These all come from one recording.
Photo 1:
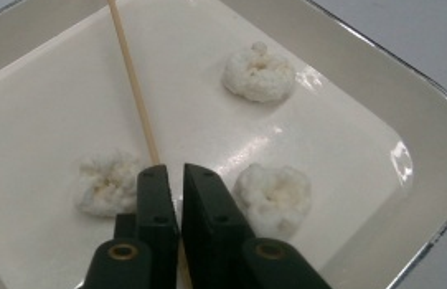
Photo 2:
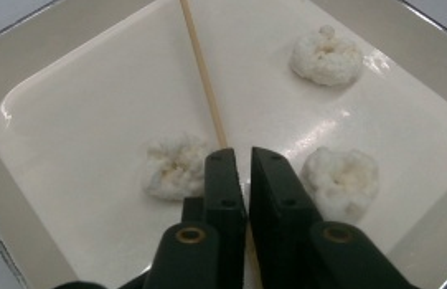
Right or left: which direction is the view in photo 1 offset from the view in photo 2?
right
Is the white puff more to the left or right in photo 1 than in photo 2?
left
